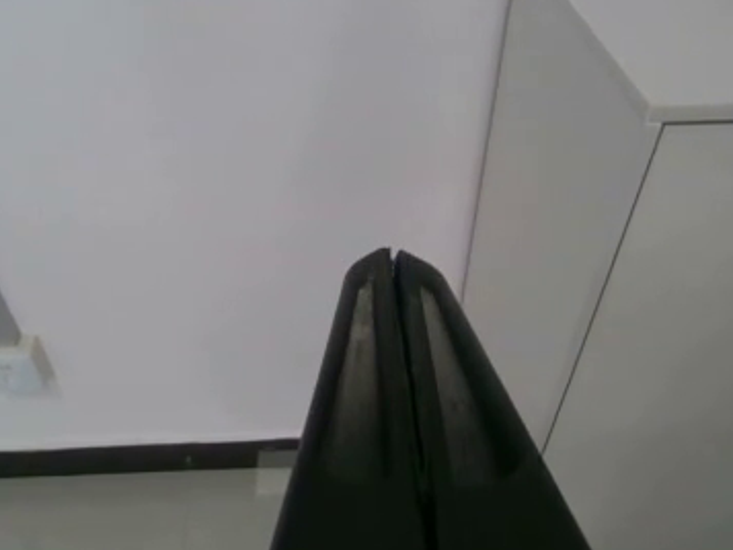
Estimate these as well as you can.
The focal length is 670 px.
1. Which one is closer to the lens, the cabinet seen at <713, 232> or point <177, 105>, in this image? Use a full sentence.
In the depth comparison of the cabinet seen at <713, 232> and point <177, 105>, the closer one is the cabinet seen at <713, 232>.
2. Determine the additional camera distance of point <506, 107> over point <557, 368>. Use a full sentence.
The extra depth of point <506, 107> over point <557, 368> is 4.5 inches.
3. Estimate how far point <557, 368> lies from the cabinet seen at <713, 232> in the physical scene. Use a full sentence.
A string stretched from the cabinet seen at <713, 232> to point <557, 368> would measure 6.1 inches.
